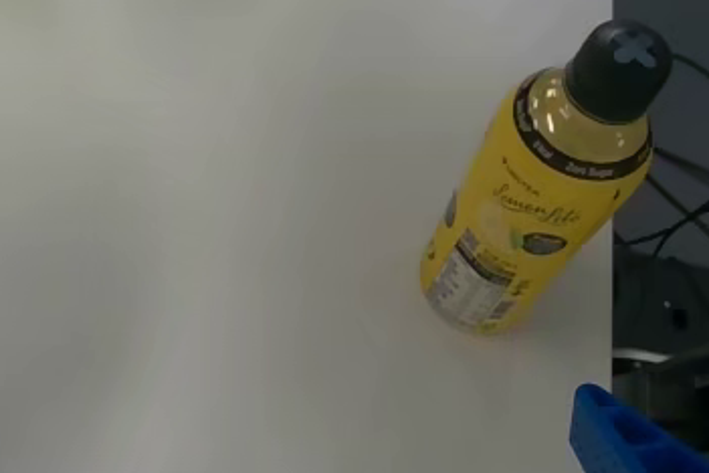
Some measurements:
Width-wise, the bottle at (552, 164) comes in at 6 cm.
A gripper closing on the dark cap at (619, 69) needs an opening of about 3 cm.
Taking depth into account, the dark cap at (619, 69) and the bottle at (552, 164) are 5 cm apart.
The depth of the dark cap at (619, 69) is 27 cm.
